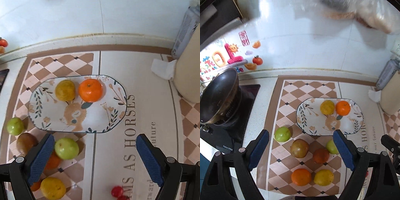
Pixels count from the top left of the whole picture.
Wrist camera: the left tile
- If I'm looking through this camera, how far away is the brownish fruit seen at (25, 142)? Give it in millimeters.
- 249 mm
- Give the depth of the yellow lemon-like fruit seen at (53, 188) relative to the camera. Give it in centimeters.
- 20.3 cm
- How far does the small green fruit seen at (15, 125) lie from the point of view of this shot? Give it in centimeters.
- 28.2 cm
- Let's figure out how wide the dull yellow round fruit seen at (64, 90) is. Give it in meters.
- 0.054 m
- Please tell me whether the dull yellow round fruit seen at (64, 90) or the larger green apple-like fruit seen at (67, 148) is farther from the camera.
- the dull yellow round fruit
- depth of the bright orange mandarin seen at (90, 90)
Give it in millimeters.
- 281 mm
